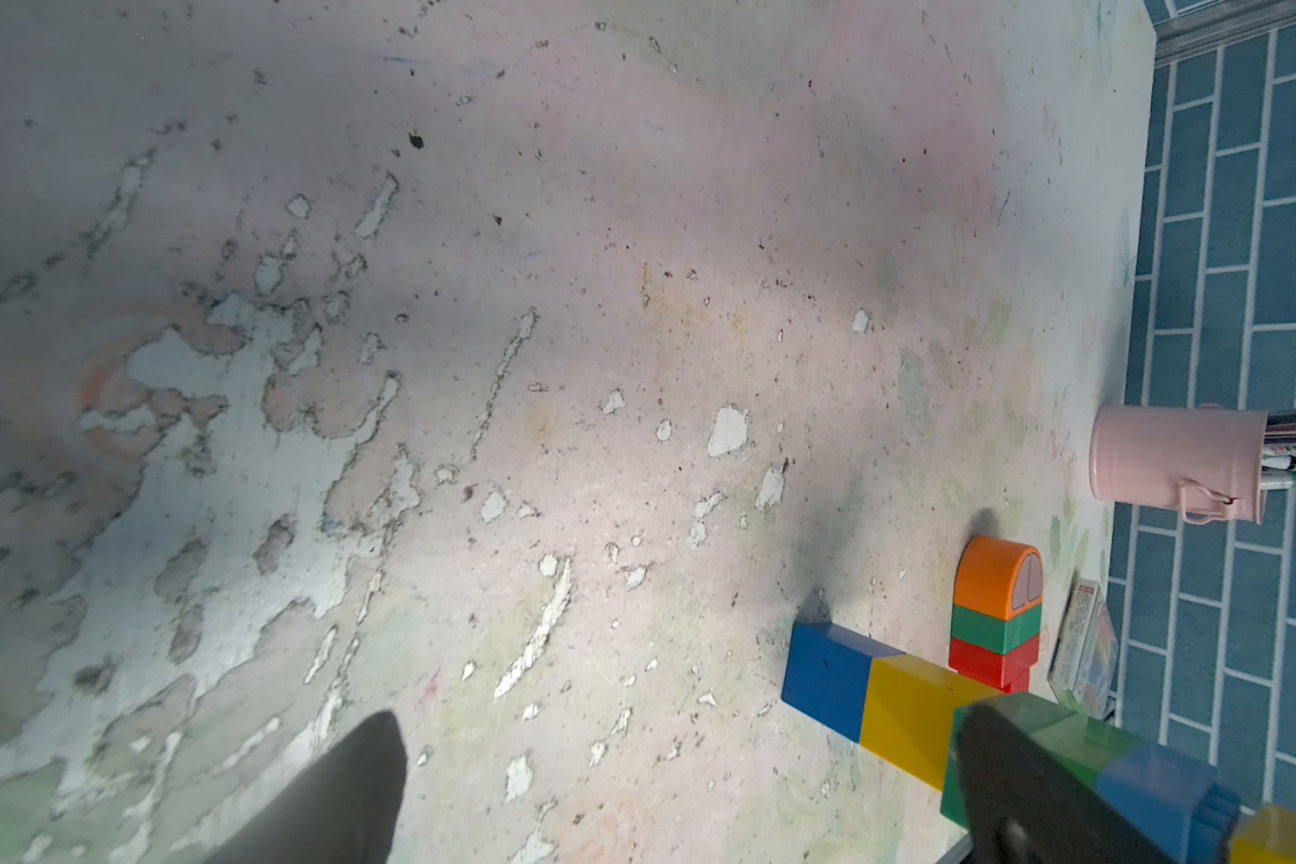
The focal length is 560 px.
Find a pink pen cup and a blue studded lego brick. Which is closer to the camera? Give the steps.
Pink pen cup: pixel (1170, 457), depth ≈ 50.5 cm
Blue studded lego brick: pixel (829, 652), depth ≈ 23.7 cm
Comparison: 23.7 < 50.5
Closer: blue studded lego brick
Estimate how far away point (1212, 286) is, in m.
0.645
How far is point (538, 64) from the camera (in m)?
0.160
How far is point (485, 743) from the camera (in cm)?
16.1
